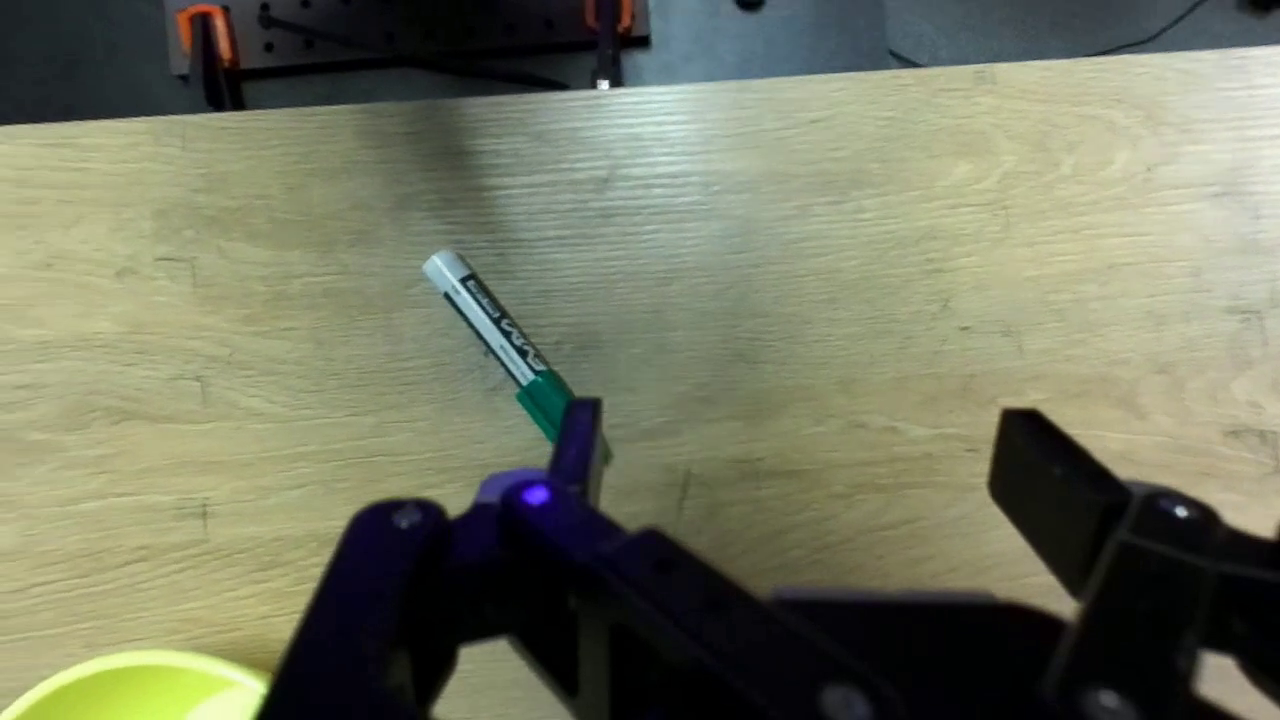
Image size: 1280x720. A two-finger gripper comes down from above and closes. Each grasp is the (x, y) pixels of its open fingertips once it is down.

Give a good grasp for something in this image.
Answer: [[472, 359], [536, 312]]

